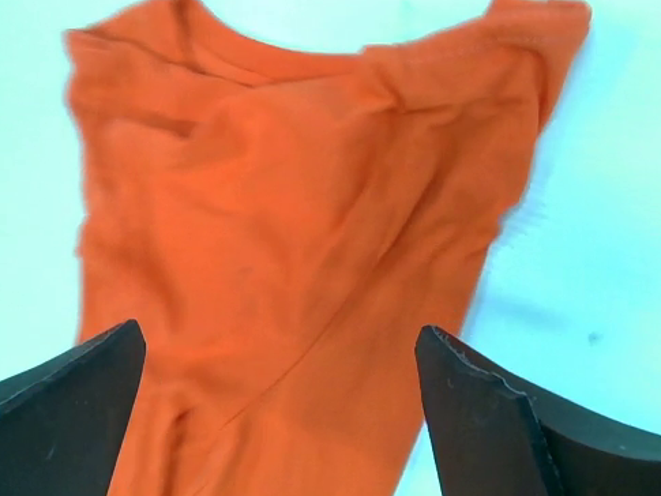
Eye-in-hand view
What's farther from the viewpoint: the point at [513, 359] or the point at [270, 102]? The point at [270, 102]
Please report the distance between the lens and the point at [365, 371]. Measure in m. Roughly 0.254 m
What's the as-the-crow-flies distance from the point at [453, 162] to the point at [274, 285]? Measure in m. Roughly 0.106 m
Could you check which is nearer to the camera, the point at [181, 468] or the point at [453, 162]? The point at [453, 162]
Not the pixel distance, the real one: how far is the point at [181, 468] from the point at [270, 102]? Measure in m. Roughly 0.207 m
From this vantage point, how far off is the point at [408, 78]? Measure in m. Roughly 0.244 m
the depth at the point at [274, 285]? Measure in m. Roughly 0.274 m
